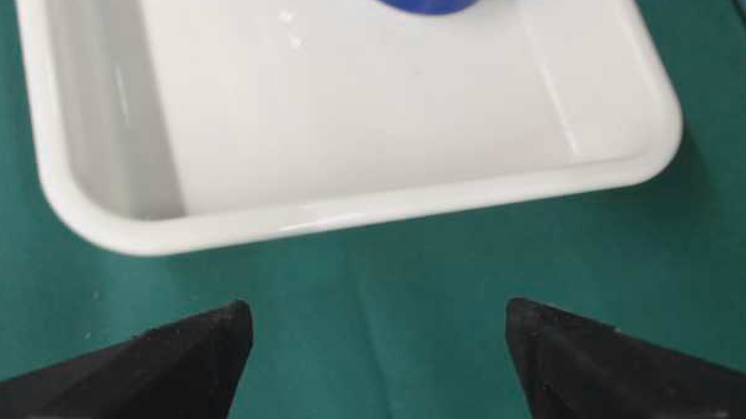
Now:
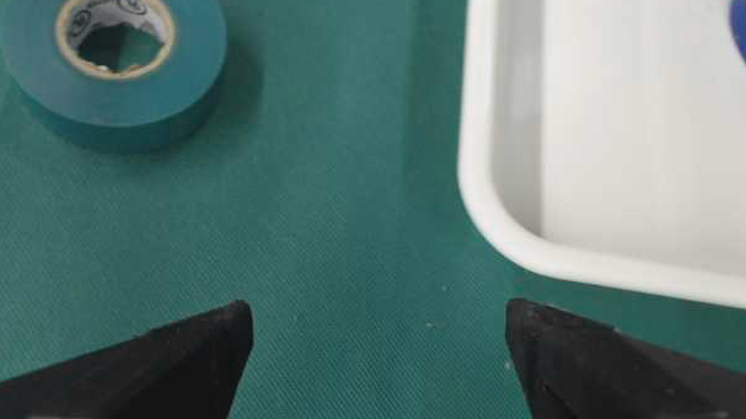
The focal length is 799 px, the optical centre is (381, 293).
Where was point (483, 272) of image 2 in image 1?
[134, 266]
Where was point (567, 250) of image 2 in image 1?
[174, 223]
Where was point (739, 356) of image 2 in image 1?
[413, 267]
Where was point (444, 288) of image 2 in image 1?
[96, 294]
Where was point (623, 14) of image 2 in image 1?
out of view
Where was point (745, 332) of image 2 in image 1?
[414, 242]
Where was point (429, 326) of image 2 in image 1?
[89, 337]
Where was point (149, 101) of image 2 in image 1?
out of view
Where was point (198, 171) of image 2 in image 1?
out of view
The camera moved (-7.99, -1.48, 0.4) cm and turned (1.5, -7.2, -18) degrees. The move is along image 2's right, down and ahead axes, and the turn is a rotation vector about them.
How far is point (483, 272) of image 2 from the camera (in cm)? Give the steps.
In image 1: (134, 266)
Lens distortion: small
Without the rotation = (134, 266) rotated by (-1.5, 7.2, 18) degrees = (256, 230)
Parallax in x = 256 - 483 = -227 px
Pixels from centre = 256 - 381 = -125 px
Depth = (focal length × move right - pixels from centre × move ahead) / parallax = (799 × (-7.99) - (-125) × 0.4) / (-227) = (-6384.01 - (-50)) / (-227) = -6334.01 / (-227) = 27.9 cm
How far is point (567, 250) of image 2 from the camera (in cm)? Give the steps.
In image 1: (174, 223)
Lens distortion: small
Without the rotation = (174, 223) rotated by (-1.5, 7.2, 18) degrees = (305, 201)
Parallax in x = 305 - 567 = -262 px
Pixels from centre = 305 - 381 = -76 px
Depth = (focal length × move right - pixels from centre × move ahead) / parallax = (799 × (-7.99) - (-76) × 0.4) / (-262) = (-6384.01 - (-30.4)) / (-262) = -6353.61 / (-262) = 24.3 cm
